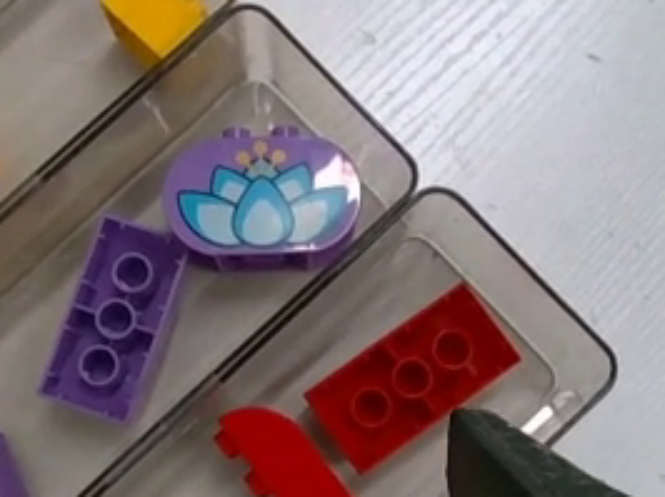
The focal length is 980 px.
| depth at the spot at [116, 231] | 32.1 centimetres |
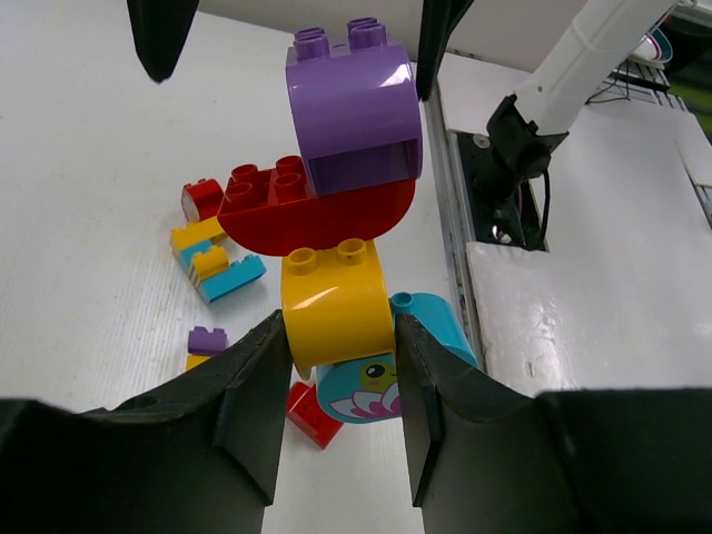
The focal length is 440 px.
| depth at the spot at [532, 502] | 3.8 centimetres |
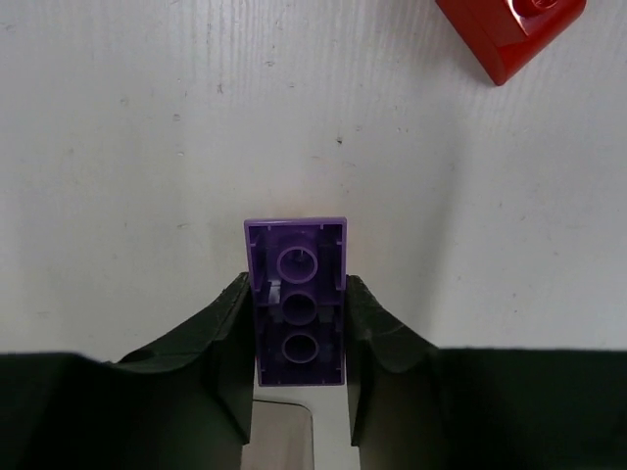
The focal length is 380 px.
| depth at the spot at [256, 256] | 12.3 centimetres |
